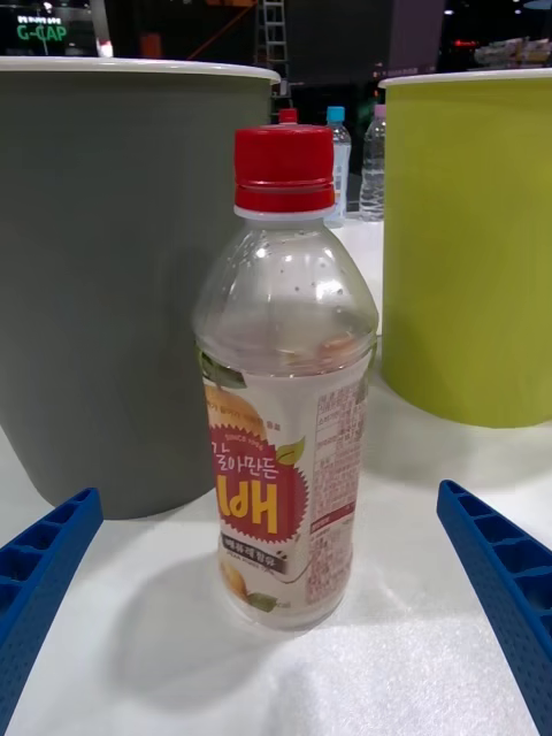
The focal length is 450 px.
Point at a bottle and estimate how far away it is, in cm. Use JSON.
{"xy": [286, 338], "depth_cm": 13.7}
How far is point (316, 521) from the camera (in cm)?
17.9
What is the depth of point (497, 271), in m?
0.281
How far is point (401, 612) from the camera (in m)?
0.220
